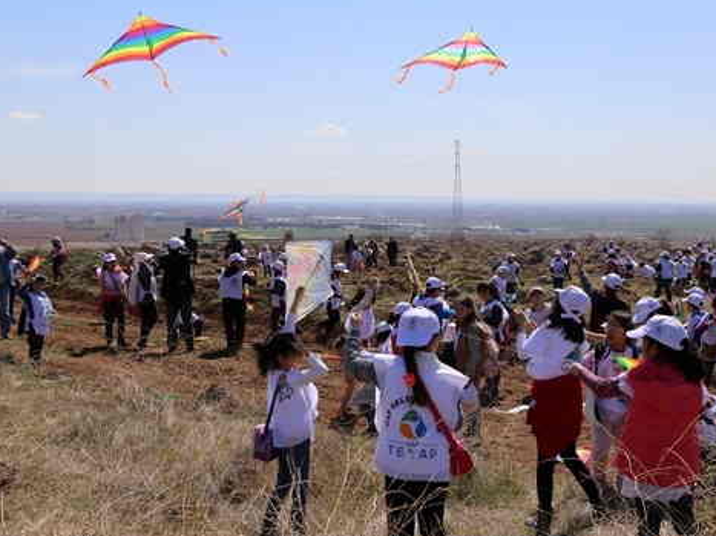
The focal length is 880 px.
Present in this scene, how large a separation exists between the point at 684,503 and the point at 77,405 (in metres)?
6.17

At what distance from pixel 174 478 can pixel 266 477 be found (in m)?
0.78

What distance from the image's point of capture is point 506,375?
559 inches

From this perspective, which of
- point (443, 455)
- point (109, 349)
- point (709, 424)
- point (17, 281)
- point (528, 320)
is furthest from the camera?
point (17, 281)

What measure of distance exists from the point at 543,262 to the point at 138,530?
1679 inches

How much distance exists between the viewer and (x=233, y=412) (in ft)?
31.4

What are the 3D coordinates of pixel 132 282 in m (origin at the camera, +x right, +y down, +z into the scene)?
(-3.64, 0.24, 14.40)

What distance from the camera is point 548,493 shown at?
5.79 metres

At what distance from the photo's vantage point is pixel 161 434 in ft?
24.9

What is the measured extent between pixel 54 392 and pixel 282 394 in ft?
15.8

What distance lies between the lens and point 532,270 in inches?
1622

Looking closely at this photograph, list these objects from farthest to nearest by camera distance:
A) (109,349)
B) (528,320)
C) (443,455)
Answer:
1. (109,349)
2. (528,320)
3. (443,455)

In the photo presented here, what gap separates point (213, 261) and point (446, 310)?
95.8 feet

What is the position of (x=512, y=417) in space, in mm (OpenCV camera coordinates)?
(1966, 1898, 11130)

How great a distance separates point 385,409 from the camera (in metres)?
4.65

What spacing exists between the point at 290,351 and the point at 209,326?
14196 mm

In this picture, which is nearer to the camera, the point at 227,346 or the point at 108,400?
the point at 108,400

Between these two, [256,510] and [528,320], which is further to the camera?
[528,320]

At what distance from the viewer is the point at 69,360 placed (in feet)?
42.6

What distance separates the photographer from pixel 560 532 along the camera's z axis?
5.85 metres

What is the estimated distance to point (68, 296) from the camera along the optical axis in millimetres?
24202

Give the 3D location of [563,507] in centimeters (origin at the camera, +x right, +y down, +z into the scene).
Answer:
(151, 177, 644)
